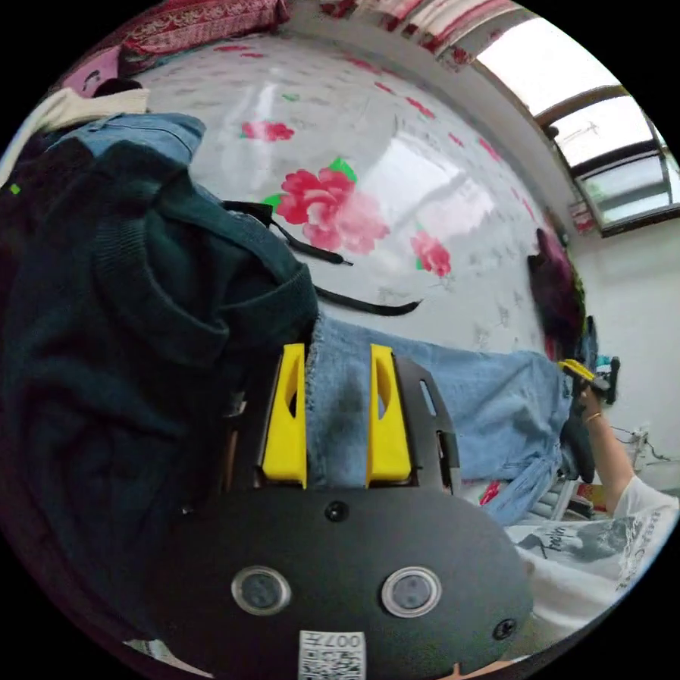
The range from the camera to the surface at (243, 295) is thirteen centimetres.
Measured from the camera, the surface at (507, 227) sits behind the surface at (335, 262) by twenty-four centimetres.
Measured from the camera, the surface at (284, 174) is twenty-two centimetres away.
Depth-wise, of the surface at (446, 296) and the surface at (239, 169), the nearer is the surface at (239, 169).
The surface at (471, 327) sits thirty centimetres from the camera.
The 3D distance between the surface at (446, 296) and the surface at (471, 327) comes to seven centimetres.
